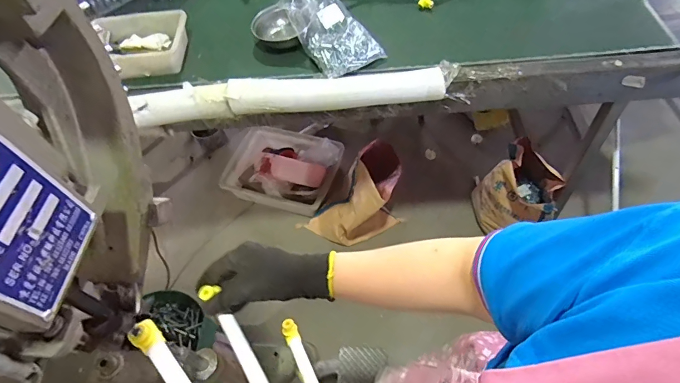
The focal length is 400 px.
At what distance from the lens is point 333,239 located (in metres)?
1.700

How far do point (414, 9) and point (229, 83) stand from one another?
0.562 metres

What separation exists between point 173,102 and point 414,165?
4.241 ft

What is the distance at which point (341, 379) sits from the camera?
1.264 m

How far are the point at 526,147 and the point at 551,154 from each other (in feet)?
2.353

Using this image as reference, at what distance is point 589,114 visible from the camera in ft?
3.933

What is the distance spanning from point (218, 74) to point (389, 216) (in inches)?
38.66

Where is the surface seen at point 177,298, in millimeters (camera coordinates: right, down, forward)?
(-276, 183, 712)

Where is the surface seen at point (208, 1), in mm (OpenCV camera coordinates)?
(-378, -552, 1177)

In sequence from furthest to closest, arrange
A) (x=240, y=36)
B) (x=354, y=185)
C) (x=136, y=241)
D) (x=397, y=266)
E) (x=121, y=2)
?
(x=354, y=185)
(x=121, y=2)
(x=240, y=36)
(x=397, y=266)
(x=136, y=241)

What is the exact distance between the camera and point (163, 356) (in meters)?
0.393

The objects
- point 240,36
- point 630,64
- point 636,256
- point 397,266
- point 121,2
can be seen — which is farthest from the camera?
point 121,2

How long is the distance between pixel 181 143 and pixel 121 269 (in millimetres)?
1788

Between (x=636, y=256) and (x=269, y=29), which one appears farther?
(x=269, y=29)

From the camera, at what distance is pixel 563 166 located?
1.959m

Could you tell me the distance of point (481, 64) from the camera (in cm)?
94.3

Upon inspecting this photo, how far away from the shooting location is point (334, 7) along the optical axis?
0.925m

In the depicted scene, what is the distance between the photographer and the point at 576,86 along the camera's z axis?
2.957 ft

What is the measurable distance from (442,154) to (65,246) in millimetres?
1869

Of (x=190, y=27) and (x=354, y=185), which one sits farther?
(x=354, y=185)

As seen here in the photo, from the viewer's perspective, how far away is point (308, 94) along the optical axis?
91.4cm

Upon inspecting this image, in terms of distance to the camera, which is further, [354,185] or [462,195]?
[462,195]

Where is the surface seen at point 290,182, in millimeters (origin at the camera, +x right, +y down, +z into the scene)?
(-207, -42, 1737)
